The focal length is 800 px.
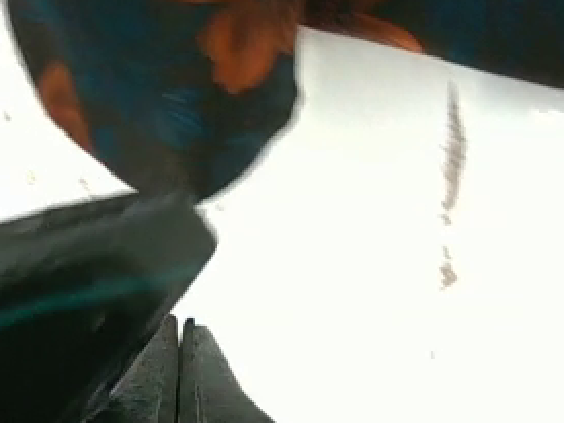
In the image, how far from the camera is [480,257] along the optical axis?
0.196 m

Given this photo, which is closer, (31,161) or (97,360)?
(97,360)

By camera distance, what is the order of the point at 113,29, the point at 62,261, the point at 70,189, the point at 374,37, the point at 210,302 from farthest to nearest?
1. the point at 70,189
2. the point at 210,302
3. the point at 374,37
4. the point at 113,29
5. the point at 62,261

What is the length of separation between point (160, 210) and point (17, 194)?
0.231m

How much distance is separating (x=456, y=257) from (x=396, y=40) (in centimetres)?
5.7

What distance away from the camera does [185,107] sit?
0.476 ft

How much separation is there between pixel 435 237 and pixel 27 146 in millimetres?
166

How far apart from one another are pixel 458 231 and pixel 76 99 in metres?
0.095

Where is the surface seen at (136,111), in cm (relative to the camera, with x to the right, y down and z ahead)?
(-2.7, -1.9, 14.9)

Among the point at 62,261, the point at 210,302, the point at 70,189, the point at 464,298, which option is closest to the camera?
the point at 62,261

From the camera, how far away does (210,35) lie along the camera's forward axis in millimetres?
137

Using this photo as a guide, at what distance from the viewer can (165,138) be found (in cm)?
14.9

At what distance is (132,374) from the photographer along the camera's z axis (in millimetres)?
113

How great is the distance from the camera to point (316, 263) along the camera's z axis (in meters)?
0.231

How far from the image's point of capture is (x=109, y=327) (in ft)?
0.328

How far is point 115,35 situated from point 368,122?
0.256ft

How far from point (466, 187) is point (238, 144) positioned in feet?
0.206

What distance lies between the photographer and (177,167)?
15.2cm

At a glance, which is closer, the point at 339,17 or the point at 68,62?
the point at 68,62

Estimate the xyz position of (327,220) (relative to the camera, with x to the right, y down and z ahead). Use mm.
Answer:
(12, 3, 221)

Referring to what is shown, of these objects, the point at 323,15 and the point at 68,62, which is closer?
the point at 68,62

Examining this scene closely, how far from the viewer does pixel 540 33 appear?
157 mm

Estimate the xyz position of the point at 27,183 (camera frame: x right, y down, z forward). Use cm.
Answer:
(-10.0, -1.1, 30.6)
